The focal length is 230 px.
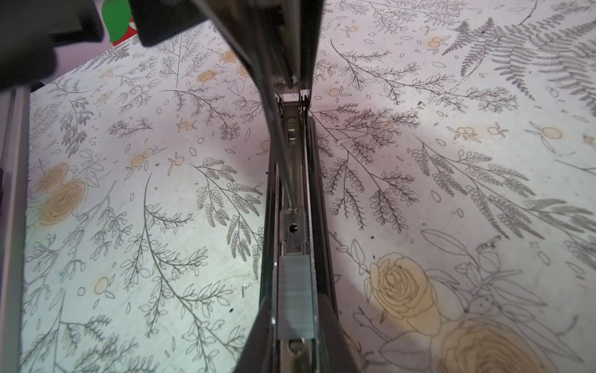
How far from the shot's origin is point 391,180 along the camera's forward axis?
0.454ft

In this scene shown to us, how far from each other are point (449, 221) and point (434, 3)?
0.218 m

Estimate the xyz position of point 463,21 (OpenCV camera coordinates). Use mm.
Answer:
(146, -135, 198)

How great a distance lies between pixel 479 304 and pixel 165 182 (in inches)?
7.91

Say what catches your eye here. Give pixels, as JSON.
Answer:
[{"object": "black stapler", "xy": [294, 197]}]

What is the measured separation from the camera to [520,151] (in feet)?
0.428

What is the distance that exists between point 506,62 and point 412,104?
0.075 meters

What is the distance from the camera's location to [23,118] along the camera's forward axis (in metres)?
0.282

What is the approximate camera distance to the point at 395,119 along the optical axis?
0.524ft

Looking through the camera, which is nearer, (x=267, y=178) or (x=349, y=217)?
(x=349, y=217)

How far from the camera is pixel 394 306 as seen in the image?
0.353ft

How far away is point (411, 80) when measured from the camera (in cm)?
17.6

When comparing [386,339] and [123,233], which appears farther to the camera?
[123,233]

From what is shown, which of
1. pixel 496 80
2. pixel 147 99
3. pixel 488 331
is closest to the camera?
pixel 488 331

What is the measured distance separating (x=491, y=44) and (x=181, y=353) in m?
0.283

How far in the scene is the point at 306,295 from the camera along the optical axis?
8.1 cm

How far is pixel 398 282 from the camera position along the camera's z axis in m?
0.112

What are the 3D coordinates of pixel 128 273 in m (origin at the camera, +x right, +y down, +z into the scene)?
(-0.105, 0.050, 0.145)
